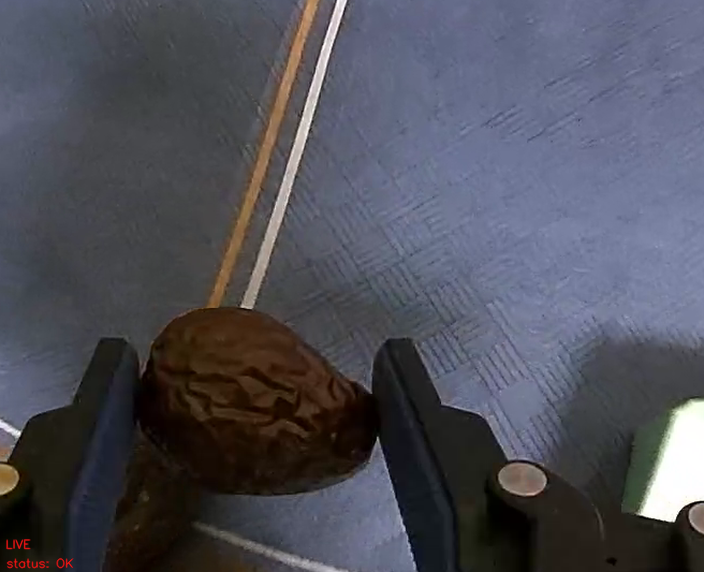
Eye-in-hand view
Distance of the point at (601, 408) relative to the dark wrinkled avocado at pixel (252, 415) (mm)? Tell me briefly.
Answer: I'd say 95 millimeters.
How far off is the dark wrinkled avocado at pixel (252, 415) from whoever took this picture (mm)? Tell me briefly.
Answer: Looks like 106 millimeters.
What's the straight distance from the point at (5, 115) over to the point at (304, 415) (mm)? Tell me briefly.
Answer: 177 millimeters
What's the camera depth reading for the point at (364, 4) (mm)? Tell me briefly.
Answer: About 205 millimeters.
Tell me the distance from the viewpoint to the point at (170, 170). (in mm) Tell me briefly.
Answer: I'd estimate 195 millimeters.
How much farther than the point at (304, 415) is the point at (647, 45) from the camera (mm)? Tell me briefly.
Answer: The point at (647, 45) is farther by 79 millimeters.
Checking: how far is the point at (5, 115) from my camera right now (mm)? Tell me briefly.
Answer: Approximately 211 millimeters.
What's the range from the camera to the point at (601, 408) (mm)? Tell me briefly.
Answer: About 157 millimeters from the camera.
